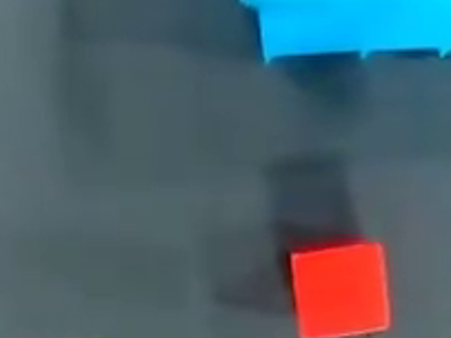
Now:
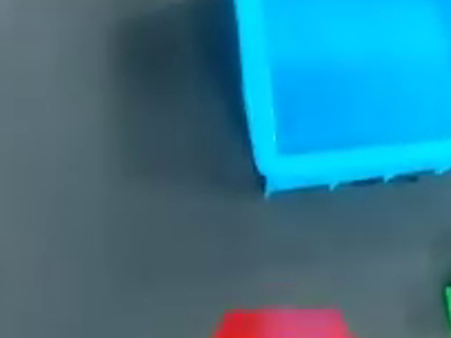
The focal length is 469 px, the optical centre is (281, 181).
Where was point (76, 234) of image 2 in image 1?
[10, 118]
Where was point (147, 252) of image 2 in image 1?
[97, 140]
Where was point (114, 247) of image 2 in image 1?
[54, 134]
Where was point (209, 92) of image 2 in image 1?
out of view
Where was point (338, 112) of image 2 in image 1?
out of view
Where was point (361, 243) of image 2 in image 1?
[403, 141]
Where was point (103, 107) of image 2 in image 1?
out of view
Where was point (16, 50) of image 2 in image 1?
out of view
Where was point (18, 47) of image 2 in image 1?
out of view
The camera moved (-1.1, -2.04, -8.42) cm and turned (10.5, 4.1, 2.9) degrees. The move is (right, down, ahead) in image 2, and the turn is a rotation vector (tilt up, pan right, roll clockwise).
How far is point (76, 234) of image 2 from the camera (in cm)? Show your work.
Match in image 1: (10, 118)
Lens distortion: too large to triangulate
Estimated depth ≈ 25.7 cm
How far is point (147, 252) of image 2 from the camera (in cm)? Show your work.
Match in image 1: (97, 140)
Lens distortion: too large to triangulate
Estimated depth ≈ 25.8 cm
